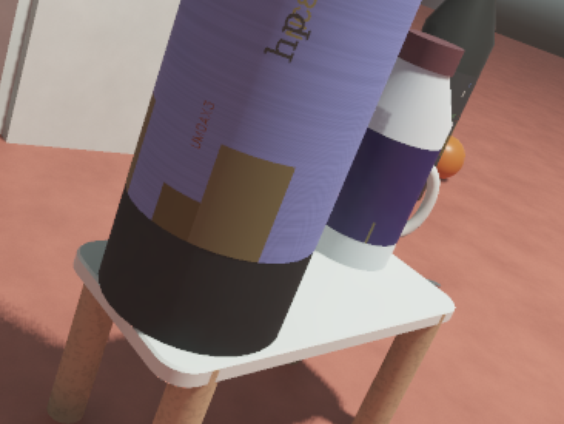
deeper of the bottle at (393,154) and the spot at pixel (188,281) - the bottle at (393,154)
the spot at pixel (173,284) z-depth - 23.3 centimeters
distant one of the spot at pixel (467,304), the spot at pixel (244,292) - the spot at pixel (467,304)
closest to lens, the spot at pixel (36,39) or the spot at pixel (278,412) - the spot at pixel (278,412)
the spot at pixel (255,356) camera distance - 25.5 centimeters
